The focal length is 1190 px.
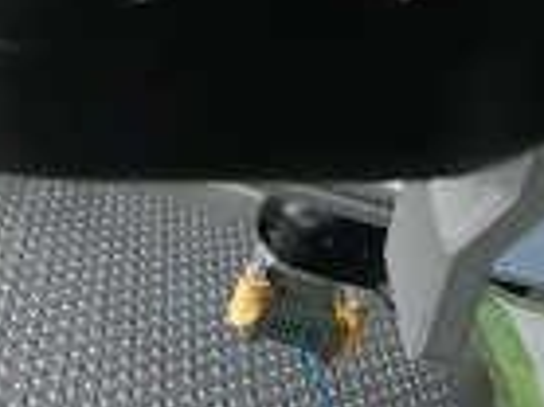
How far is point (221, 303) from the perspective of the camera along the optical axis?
819 mm

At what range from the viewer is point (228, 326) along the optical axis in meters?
0.797

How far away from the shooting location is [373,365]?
0.829 metres

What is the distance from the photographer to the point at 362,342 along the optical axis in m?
0.849

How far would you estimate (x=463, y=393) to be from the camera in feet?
2.760

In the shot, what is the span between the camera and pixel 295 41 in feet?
0.287

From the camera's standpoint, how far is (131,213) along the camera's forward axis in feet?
2.922

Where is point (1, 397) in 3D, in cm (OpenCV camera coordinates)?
(-14.4, 10.4, 62.3)

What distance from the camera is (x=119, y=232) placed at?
0.856 m

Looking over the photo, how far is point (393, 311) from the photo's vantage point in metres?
0.915

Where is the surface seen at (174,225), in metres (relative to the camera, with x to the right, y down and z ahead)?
(-0.074, 0.016, 0.906)
